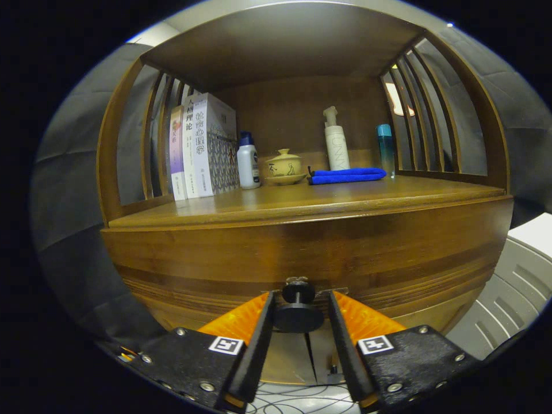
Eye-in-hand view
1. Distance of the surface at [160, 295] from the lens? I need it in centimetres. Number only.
18.0
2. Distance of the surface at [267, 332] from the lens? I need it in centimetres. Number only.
9.2
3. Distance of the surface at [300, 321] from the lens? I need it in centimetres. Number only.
11.1
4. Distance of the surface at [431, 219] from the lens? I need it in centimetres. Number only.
11.6
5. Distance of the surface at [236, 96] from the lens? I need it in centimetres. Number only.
46.4
